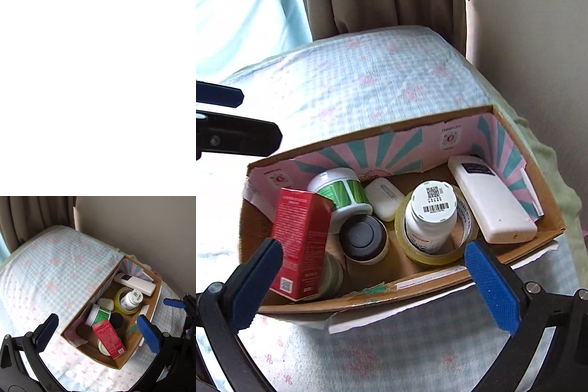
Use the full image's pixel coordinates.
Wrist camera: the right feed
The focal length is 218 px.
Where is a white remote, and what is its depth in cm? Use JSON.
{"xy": [492, 208], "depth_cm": 18.0}
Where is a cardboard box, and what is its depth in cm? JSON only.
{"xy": [442, 124], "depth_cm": 23.8}
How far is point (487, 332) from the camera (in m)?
0.185
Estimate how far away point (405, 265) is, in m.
0.253
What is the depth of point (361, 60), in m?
0.491
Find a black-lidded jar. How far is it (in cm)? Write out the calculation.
Position in the image: (363, 238)
Endpoints: (362, 214), (362, 263)
Size in pixels = 263 − 214 = 49 px
Physical size ≈ 5.6 cm
Distance from the camera = focal length × physical size ÷ size in pixels = 218 × 5.6 ÷ 49 = 24.9 cm
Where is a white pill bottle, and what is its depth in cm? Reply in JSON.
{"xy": [430, 217], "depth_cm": 17.3}
